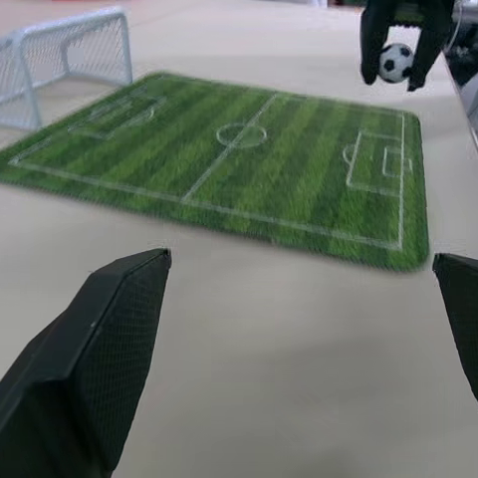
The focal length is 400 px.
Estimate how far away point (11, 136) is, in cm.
24.3
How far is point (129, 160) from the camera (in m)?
0.227
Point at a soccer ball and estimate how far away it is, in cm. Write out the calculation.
Pixel: (397, 57)
Opposite edges: (394, 83), (398, 43)
Span in the image = √((398 - 394)² + (83 - 43)²) = 40 px
Actual span ≈ 2.3 cm
Distance from the camera = focal length × actual span / span in the image = 400 × 2.3 / 40 = 23.0 cm
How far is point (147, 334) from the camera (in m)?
0.085
